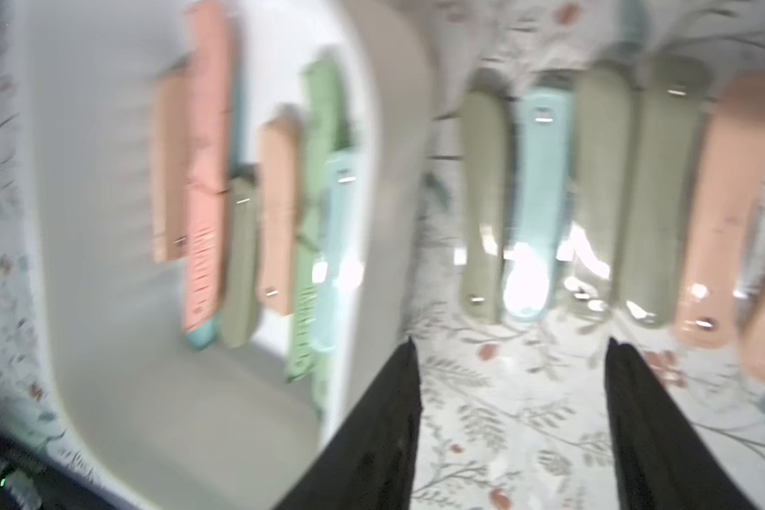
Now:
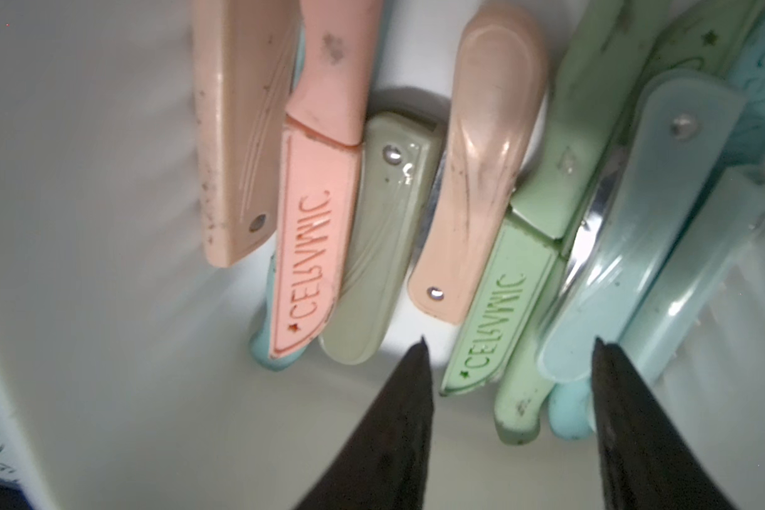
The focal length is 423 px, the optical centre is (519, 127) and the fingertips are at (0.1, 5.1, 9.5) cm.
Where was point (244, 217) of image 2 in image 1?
[174, 235]
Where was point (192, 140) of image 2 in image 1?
[147, 190]
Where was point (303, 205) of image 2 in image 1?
[197, 227]
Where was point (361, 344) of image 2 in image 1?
[236, 332]
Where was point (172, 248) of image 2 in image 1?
[134, 248]
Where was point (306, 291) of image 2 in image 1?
[202, 284]
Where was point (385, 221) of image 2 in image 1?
[239, 240]
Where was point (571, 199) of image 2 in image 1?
[320, 223]
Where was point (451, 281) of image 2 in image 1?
[277, 282]
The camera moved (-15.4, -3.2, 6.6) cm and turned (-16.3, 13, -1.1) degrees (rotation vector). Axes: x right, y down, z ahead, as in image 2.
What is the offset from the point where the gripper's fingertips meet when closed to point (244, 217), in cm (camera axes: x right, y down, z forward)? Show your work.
Same point in image 1: (174, 235)
Lens distortion: small
Corrected for the turn = (174, 235) rotated by (16.3, -13, 1.1) degrees = (-10, 114)
Shift in x = -10 − 244 = -254 px
Pixels from centre = -10 − 519 = -529 px
Depth = (focal length × move right − pixels from centre × move ahead) ÷ shift = (423 × (-15.4) − (-529) × 6.6) ÷ (-254) = (-6514.2 − (-3491.4)) ÷ (-254) = -3022.8 ÷ (-254) = 11.9 cm
Right of the camera = (x − centre x) × depth ÷ focal length = (244 − 519) × 11.9 ÷ 423 = -7.7 cm
Down from the camera = (y − centre y) × depth ÷ focal length = (217 − 127) × 11.9 ÷ 423 = 2.5 cm
From the fingertips = (right, down, depth) − fingertips = (-7.7, 2.5, 11.9) − (0.1, 5.1, 9.5) = (-7.8, -2.6, 2.4) cm
Between the fingers? no
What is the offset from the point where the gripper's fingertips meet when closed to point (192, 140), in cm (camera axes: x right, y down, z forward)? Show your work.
Same point in image 1: (147, 190)
Lens distortion: small
Corrected for the turn = (147, 190) rotated by (16.3, -13, 1.1) degrees = (-70, 59)
Shift in x = -70 − 192 = -262 px
Pixels from centre = -70 − 519 = -589 px
Depth = (focal length × move right − pixels from centre × move ahead) ÷ shift = (423 × (-15.4) − (-589) × 6.6) ÷ (-262) = (-6514.2 − (-3887.4)) ÷ (-262) = -2626.8 ÷ (-262) = 10.0 cm
Right of the camera = (x − centre x) × depth ÷ focal length = (192 − 519) × 10.0 ÷ 423 = -7.7 cm
Down from the camera = (y − centre y) × depth ÷ focal length = (140 − 127) × 10.0 ÷ 423 = 0.3 cm
From the fingertips = (right, down, depth) − fingertips = (-7.7, 0.3, 10.0) − (0.1, 5.1, 9.5) = (-7.8, -4.8, 0.5) cm
Between the fingers? no
